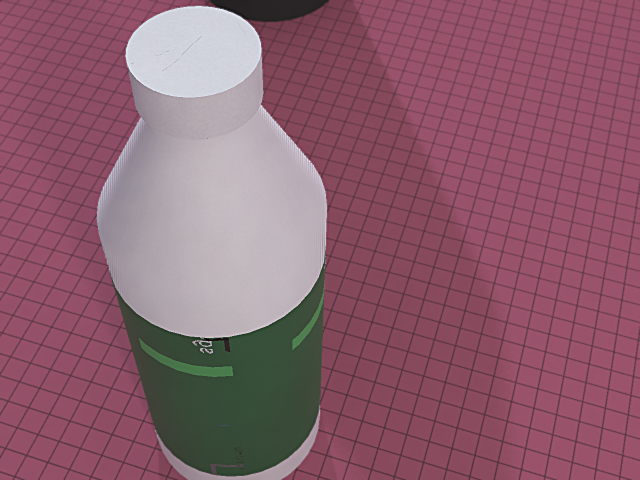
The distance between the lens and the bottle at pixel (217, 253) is 22.5 cm.
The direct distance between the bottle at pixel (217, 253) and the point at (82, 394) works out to 15.4 cm.
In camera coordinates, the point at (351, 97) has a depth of 45.2 cm.
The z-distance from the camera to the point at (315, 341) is 28.3 cm.
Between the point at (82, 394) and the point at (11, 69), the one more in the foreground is the point at (82, 394).
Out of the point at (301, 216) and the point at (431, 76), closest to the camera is the point at (301, 216).
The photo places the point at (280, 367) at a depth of 27.0 cm.
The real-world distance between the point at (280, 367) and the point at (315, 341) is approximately 1.8 cm.
